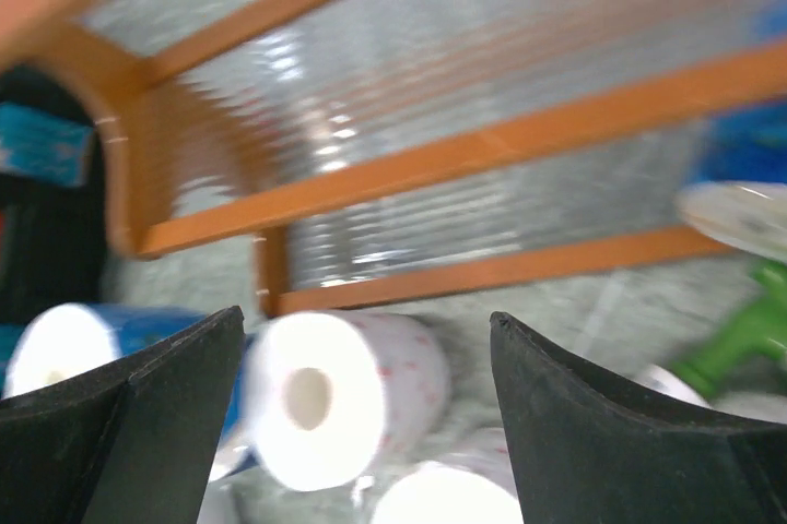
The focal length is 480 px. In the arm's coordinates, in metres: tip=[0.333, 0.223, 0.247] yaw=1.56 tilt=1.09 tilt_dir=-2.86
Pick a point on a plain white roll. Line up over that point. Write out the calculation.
Plain white roll: pixel (344, 370)
Where the gripper would land: (527, 325)
Gap right in the picture ≈ -0.084 m
Gap up in the picture ≈ -0.028 m
Picture right, in the arm's axes = (cos(yaw), sin(yaw)) = (cos(1.56), sin(1.56)) = (0.011, 1.000)
Picture up, in the arm's axes = (-sin(yaw), cos(yaw)) = (-1.000, 0.011)
Move = gap right × picture right + gap up × picture up = -0.084 × (0.011, 1.000) + (-0.028) × (-1.000, 0.011) = (0.027, -0.084) m
Goal = tip + move = (0.333, 0.223) + (0.027, -0.084) = (0.360, 0.139) m
Distance to move = √(0.027² + (-0.084)²) = 0.088 m
Already lined up (within 0.02 m)? 0.088 ≥ 0.02, so no
